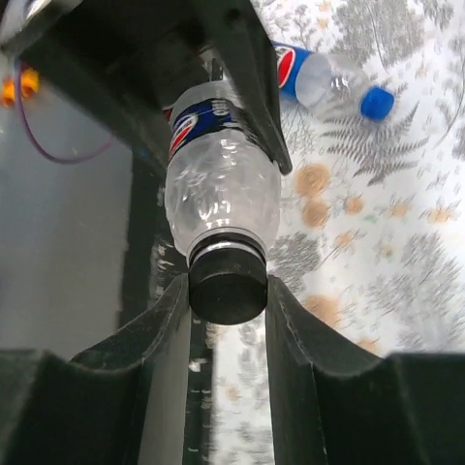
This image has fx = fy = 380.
Question: Is the end effector positioned to the left of the blue label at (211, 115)?
Answer: Nope.

Question: Hey, are your fingertips off to the right of the blue cap at (377, 102)?
Answer: Nope.

Question: To put the black cap at (229, 275) at the blue cap at (377, 102), which way in the frame must it move? Answer with up or down.
Answer: Up.

Question: to bring the blue label to the blue cap at (377, 102), closer to camera or farther from camera?
Answer: Farther.

Question: Given the location of the blue label at (211, 115), what camera-frame translation (left/right, up/down, forward/back) would bring the black cap at (229, 275) to it?
Answer: 0 in to the left, 3 in up, 2 in forward.

